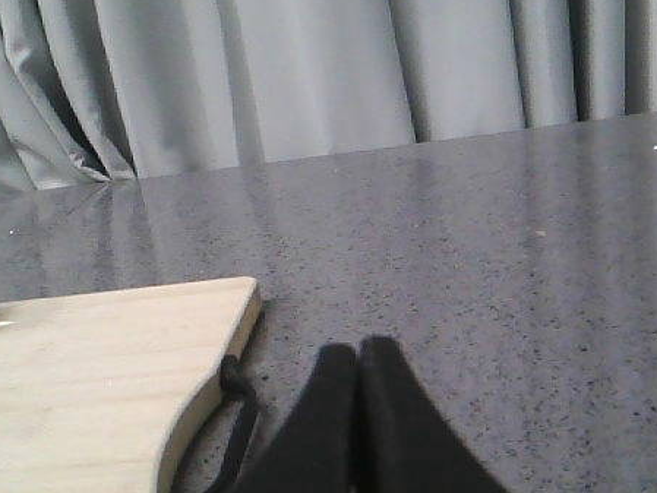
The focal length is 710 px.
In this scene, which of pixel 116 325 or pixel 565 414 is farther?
pixel 116 325

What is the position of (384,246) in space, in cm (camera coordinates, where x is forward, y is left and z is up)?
(48.0, -3.7, 0.0)

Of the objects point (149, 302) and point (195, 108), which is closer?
point (149, 302)

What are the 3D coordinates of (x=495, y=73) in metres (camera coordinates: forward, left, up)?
(0.691, -0.165, 0.170)

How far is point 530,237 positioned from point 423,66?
0.314m

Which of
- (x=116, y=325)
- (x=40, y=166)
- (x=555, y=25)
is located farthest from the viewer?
(x=40, y=166)

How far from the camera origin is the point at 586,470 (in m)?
0.257

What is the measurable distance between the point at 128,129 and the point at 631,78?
1.669 ft

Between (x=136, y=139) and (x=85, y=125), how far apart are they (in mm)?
51

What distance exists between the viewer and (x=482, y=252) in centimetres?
44.7

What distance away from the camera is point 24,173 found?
785 millimetres

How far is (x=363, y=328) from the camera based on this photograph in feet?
1.243

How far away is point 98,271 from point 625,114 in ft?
1.705

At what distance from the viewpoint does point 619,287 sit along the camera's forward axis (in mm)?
375

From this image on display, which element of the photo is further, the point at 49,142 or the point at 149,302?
the point at 49,142

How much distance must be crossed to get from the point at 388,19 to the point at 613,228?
35.1 cm

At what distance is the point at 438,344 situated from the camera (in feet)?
1.157

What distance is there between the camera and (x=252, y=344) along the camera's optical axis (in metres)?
0.384

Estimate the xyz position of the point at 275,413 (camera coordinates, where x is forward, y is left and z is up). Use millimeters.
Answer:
(321, 23, -73)

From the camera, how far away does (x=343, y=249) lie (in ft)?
1.606

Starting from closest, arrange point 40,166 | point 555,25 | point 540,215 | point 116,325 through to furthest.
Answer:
point 116,325 → point 540,215 → point 555,25 → point 40,166

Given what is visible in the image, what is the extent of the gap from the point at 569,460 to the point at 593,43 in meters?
0.521

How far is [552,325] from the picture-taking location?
1.149 feet
